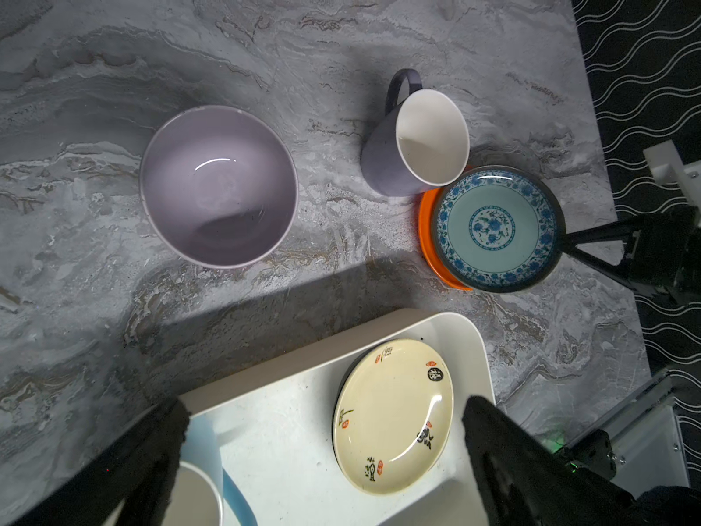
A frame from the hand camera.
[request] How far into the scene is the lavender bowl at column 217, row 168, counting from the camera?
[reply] Around 10.7 in
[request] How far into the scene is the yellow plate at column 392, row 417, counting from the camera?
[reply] Around 13.3 in
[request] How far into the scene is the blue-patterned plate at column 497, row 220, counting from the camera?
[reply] Around 14.6 in
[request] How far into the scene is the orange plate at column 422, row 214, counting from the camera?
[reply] Around 14.1 in
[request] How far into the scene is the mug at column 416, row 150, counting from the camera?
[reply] Around 13.9 in
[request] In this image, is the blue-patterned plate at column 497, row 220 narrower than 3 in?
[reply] No
